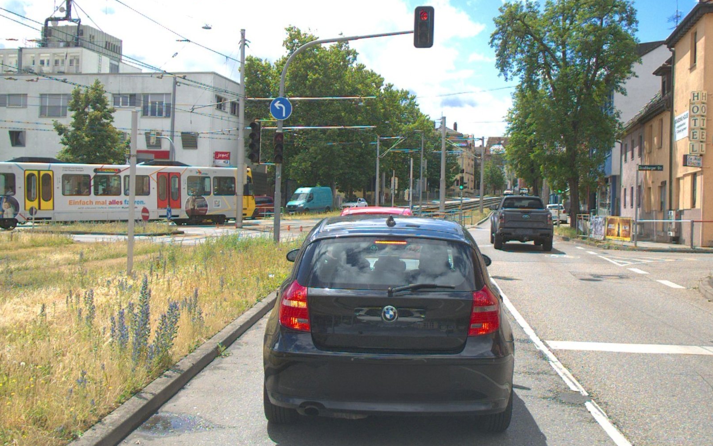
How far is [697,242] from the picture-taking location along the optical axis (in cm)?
2524

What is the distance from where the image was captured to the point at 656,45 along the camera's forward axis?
1949 inches

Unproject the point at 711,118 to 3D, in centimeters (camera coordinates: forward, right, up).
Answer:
(2646, 1319, 371)

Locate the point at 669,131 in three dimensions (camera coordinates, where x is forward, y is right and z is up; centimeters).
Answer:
(3233, 1416, 397)

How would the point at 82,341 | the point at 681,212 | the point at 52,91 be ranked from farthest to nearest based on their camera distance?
the point at 52,91 > the point at 681,212 > the point at 82,341

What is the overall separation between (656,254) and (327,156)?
4970 cm

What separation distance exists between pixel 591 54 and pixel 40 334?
32.9 metres

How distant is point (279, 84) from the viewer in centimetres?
7545

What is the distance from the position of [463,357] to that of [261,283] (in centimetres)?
780

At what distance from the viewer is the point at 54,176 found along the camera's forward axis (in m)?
41.2

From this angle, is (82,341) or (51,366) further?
(82,341)

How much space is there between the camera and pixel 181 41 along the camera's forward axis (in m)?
21.3

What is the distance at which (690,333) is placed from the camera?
8.99 meters

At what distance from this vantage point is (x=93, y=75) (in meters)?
70.8

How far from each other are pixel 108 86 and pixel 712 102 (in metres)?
58.7

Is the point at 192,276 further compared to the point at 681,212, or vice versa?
the point at 681,212

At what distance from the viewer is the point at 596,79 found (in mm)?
35199

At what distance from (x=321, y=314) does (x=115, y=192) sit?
135 feet

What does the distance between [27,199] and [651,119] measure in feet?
107

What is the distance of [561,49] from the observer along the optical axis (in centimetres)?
3708

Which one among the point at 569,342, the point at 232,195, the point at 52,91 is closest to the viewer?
the point at 569,342

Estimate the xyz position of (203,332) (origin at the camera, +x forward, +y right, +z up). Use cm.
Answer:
(754, -160, -109)

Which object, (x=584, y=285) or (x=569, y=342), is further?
(x=584, y=285)
